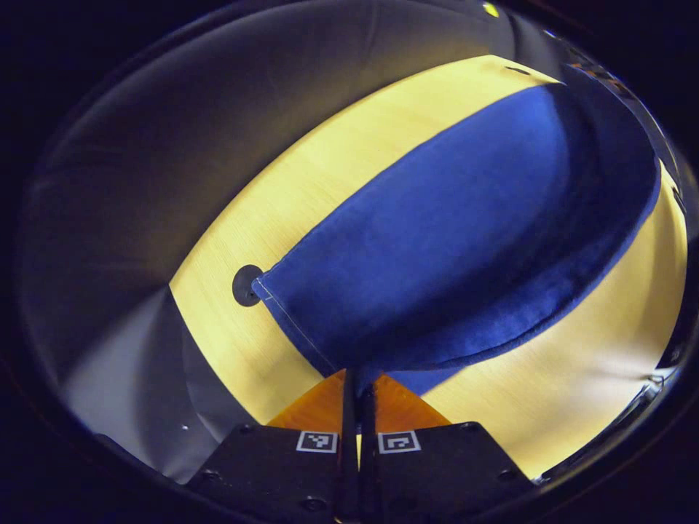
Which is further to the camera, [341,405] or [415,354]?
[415,354]

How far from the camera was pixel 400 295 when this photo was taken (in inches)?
8.37

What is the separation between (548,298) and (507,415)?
5.75 inches

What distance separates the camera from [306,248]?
252mm

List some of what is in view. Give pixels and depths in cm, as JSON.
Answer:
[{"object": "jeans", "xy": [448, 240], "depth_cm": 21.2}, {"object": "black cloth wall", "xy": [186, 146], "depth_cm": 17.5}, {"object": "table", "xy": [301, 182], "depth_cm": 29.1}]

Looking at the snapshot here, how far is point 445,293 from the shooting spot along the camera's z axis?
202mm

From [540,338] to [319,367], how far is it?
23.0 centimetres

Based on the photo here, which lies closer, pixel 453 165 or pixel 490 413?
pixel 490 413

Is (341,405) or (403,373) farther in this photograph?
(403,373)

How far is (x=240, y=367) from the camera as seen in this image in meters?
0.238

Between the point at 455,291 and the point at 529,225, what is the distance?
0.119 meters

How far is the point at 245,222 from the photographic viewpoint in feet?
0.984

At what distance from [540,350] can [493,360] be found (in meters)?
0.056

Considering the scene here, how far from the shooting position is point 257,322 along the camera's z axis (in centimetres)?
25.2

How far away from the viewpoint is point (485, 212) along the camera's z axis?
20.6 cm

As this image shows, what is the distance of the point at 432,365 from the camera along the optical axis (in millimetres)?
182

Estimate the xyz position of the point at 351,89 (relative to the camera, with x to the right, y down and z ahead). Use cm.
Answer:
(-0.1, -32.1, 28.2)

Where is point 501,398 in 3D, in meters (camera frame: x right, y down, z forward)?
(0.150, 0.155, 0.157)
